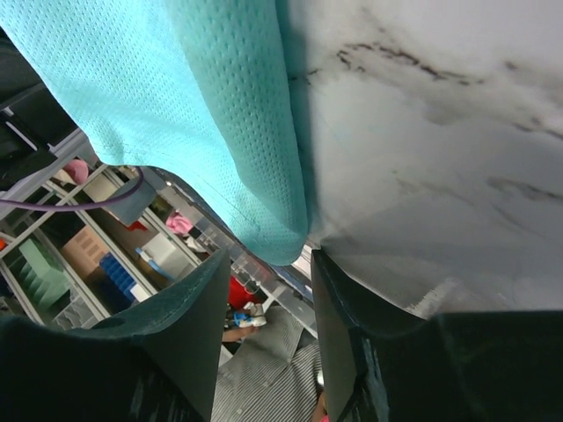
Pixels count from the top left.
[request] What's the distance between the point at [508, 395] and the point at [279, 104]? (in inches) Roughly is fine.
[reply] 2 in
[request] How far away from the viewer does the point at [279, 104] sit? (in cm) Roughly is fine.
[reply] 7 cm
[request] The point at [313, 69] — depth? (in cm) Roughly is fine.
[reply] 6 cm
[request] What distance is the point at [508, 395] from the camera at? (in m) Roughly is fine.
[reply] 0.03 m
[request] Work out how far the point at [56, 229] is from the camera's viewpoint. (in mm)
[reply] 2670 mm
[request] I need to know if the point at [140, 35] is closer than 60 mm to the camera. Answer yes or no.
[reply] no
